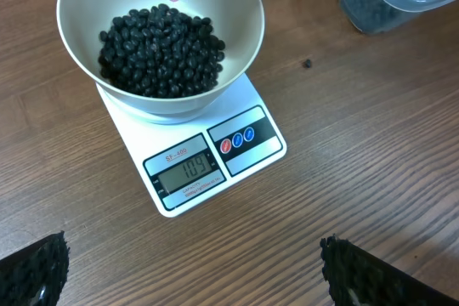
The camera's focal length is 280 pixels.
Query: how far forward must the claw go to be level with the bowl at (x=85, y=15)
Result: 20 cm
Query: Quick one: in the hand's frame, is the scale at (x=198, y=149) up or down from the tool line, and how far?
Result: down 5 cm
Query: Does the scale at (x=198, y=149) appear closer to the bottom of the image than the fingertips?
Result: no
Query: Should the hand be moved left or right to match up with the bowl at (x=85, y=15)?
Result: left
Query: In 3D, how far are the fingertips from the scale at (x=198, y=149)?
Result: 19 cm
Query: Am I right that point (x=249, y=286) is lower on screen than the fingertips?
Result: yes
